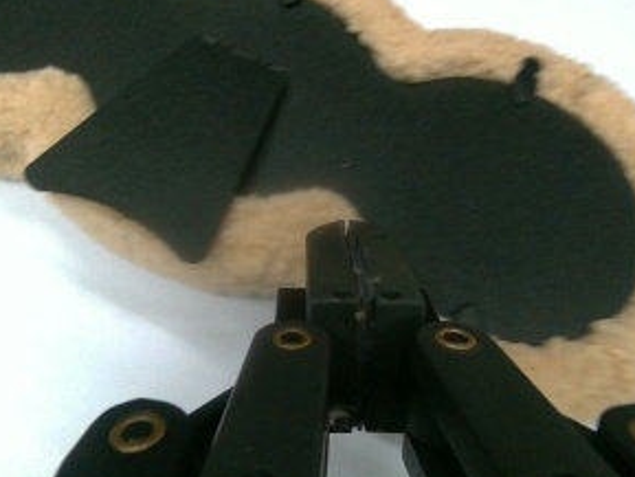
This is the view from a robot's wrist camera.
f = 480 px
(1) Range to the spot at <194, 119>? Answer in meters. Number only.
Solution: 0.137
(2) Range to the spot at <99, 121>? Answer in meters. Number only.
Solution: 0.130
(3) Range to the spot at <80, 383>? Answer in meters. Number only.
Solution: 0.128
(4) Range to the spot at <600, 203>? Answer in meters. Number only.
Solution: 0.138
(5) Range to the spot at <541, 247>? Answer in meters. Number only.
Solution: 0.131
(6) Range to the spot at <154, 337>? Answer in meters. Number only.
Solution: 0.136
